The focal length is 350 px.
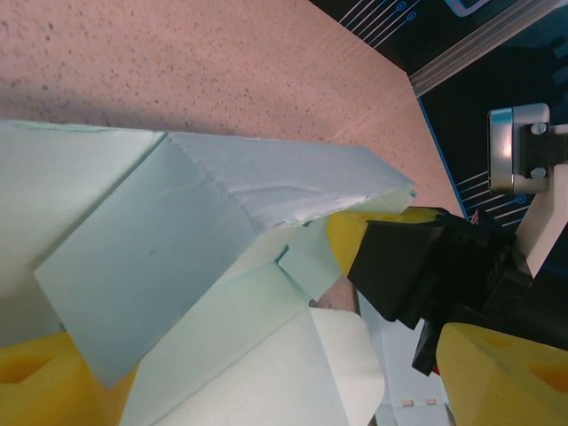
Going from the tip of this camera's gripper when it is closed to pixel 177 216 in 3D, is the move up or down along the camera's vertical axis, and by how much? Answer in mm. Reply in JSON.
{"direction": "up", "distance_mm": 33}

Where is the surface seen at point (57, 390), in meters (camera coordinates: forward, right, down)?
(0.063, -0.042, 0.033)

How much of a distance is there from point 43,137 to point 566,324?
0.20 m

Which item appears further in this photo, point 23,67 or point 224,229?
point 23,67

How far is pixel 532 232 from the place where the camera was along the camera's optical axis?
0.16m

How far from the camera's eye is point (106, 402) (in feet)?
0.26

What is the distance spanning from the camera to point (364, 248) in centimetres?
18.7

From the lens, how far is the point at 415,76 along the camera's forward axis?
77.6cm

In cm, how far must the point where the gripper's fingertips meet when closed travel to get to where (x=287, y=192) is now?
4.0

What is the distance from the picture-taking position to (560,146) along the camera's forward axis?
14.4cm

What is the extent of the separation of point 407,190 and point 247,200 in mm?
134

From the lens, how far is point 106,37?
0.26m

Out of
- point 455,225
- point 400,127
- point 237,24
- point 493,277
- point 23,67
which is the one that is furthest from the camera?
point 400,127

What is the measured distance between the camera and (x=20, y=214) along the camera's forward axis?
73 mm

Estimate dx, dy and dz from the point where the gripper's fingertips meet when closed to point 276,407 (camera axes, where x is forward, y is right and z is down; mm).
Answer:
(117, -6, 85)

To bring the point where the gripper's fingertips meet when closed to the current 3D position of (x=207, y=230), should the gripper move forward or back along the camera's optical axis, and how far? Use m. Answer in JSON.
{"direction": "back", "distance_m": 0.018}

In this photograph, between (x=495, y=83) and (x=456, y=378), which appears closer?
(x=456, y=378)

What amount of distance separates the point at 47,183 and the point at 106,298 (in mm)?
27

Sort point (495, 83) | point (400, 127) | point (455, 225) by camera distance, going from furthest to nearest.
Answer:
point (495, 83), point (400, 127), point (455, 225)

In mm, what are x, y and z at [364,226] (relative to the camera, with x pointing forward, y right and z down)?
(185, 43, 8)

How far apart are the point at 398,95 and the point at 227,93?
0.45 meters

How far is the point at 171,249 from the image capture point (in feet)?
0.25

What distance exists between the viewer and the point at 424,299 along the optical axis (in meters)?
0.18

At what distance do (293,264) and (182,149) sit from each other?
17.2 centimetres

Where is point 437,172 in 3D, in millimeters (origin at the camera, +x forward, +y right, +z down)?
(654, 293, -76)

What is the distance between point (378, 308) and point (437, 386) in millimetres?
257

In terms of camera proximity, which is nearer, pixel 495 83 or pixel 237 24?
pixel 237 24
